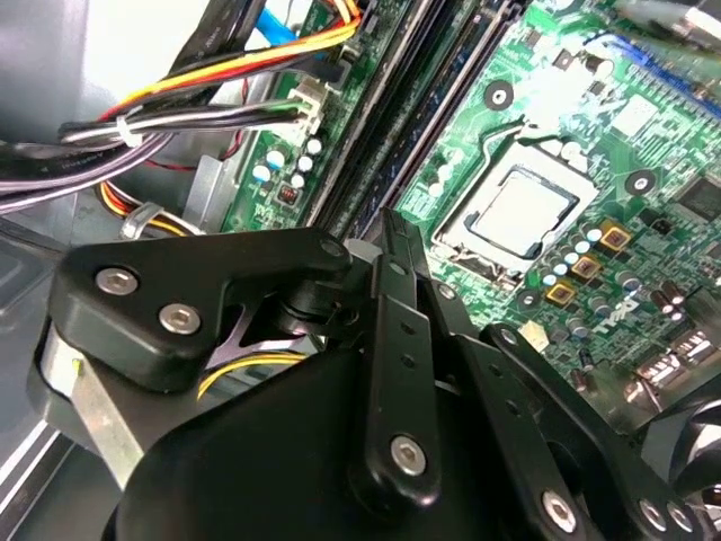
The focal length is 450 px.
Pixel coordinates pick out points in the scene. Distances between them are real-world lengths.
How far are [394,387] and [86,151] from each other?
0.13 metres

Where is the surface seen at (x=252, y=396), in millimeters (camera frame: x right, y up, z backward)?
(-17, -21, -71)

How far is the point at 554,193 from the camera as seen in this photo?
194 millimetres

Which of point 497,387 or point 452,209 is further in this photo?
point 452,209

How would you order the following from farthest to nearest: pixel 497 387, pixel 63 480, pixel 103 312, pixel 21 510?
1. pixel 63 480
2. pixel 21 510
3. pixel 497 387
4. pixel 103 312

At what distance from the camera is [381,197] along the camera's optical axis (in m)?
0.20

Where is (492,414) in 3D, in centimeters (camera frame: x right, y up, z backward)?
(2.4, -2.7, -8.1)

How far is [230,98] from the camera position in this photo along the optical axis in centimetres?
19.5

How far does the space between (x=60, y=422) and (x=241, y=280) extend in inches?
1.66

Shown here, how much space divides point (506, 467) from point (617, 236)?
0.17 meters

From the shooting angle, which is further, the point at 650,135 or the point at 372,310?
the point at 650,135

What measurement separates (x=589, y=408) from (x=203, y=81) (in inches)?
5.48

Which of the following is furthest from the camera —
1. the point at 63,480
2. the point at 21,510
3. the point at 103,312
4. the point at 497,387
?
the point at 63,480

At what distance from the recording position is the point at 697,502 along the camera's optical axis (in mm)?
184

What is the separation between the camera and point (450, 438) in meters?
0.08

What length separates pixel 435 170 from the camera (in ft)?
0.65

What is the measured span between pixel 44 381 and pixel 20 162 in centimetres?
8.9

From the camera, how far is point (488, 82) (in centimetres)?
17.6

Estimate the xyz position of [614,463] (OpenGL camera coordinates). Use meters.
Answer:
(0.052, -0.040, -0.090)

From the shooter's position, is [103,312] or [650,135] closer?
[103,312]

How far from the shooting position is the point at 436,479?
63mm

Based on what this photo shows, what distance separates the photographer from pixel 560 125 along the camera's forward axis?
182mm
